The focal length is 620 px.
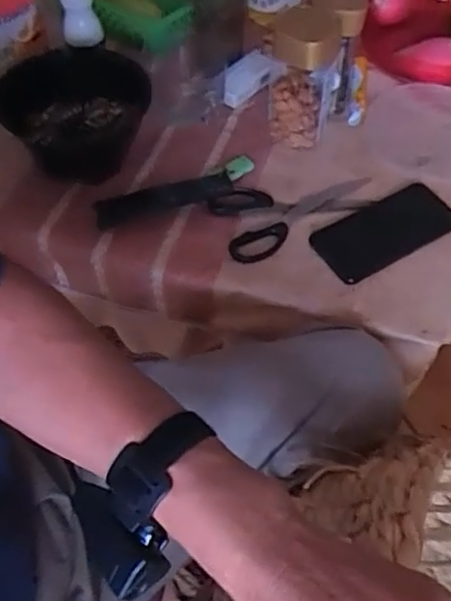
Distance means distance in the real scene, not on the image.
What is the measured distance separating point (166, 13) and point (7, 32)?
213mm

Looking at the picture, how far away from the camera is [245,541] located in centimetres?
32.2

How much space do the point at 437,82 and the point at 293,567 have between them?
697mm

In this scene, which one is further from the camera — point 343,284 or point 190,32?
point 190,32

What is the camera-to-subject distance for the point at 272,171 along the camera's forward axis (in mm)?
736

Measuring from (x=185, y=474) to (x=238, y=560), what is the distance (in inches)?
2.09

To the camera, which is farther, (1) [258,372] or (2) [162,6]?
(2) [162,6]

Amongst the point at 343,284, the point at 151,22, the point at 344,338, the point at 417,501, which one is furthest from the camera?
the point at 151,22

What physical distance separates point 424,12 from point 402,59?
6.16 inches

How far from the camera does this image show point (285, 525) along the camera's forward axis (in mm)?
332

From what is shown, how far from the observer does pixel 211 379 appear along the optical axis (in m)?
0.56

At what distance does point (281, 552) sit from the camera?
31.7 centimetres

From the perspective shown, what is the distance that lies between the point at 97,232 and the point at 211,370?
0.714 ft

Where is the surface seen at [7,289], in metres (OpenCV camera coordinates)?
(-0.131, -0.006, 0.381)

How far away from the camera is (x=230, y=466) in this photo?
0.35m

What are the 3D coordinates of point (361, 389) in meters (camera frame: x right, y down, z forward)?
(0.115, 0.075, 0.518)

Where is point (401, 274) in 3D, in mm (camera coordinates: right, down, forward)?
(186, -27, 652)

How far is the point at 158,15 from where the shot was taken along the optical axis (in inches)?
33.18

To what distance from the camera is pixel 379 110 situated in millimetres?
809

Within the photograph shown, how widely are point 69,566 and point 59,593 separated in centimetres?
2.4

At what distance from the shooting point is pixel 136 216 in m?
0.68

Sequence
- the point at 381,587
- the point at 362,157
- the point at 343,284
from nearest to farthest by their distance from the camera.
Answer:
the point at 381,587 → the point at 343,284 → the point at 362,157

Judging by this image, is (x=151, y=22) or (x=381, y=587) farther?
(x=151, y=22)
